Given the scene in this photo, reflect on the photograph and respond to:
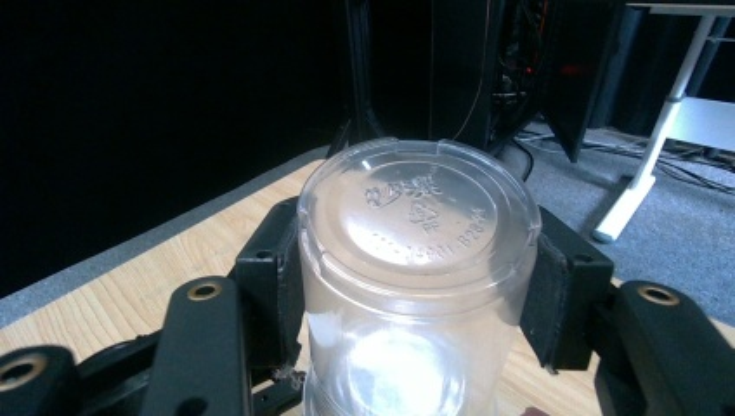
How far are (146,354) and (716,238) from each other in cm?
169.4

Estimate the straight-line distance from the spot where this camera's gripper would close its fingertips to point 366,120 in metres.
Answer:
1.47

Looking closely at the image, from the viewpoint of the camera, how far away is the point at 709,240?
125.0 cm

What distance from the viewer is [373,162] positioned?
10.6 cm

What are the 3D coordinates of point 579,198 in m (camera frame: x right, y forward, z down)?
(0.847, 1.492, -0.035)

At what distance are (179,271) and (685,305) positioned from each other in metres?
0.47

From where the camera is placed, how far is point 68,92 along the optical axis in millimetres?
909

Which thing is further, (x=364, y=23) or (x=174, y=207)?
(x=364, y=23)

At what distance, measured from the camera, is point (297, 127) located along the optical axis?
1.46 meters

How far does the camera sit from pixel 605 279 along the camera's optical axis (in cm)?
7.4

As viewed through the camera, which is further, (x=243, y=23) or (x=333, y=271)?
(x=243, y=23)

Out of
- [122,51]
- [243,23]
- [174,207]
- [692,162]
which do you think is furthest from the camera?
[692,162]

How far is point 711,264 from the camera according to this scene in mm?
1164

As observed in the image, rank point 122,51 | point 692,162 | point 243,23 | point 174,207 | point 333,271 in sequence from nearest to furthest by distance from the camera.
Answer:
1. point 333,271
2. point 122,51
3. point 243,23
4. point 174,207
5. point 692,162

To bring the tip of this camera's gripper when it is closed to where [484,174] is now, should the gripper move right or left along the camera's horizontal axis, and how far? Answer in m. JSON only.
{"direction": "right", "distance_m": 0.021}

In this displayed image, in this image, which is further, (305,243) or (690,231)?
(690,231)

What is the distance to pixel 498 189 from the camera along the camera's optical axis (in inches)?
3.57

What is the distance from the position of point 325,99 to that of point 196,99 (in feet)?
1.70

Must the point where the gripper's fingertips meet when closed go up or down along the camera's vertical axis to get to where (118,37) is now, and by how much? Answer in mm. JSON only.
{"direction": "up", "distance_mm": 431}

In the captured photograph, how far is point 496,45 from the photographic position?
4.445ft

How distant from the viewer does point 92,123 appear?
3.183 ft

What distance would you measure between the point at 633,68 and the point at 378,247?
6.971 ft

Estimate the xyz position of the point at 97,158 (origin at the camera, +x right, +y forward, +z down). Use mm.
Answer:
(-725, 1010, -132)

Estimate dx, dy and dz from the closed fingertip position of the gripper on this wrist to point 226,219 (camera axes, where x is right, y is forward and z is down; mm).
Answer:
(-201, 404, 10)

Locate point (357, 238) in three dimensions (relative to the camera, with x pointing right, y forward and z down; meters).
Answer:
(-0.002, 0.083, 0.007)

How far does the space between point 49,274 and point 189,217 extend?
0.40 meters

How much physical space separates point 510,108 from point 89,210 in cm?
167.2
